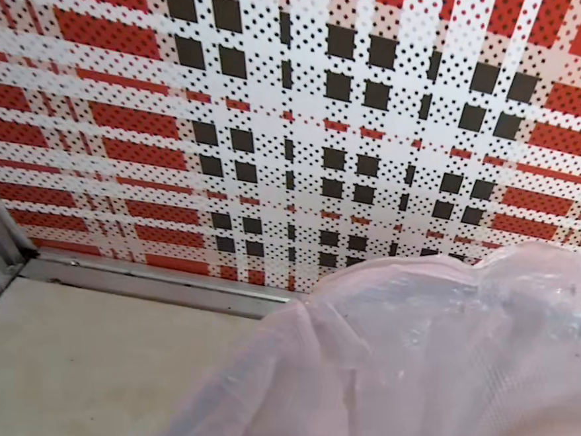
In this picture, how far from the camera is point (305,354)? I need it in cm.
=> approx. 16.6 cm
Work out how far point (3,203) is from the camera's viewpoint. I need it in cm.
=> approx. 54.6 cm
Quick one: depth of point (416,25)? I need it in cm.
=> approx. 31.8 cm
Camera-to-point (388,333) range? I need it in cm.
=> approx. 18.4 cm
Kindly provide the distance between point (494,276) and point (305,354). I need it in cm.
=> approx. 8.6 cm
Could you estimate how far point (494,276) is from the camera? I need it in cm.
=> approx. 17.9 cm
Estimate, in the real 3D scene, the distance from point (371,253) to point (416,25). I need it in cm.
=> approx. 23.4 cm
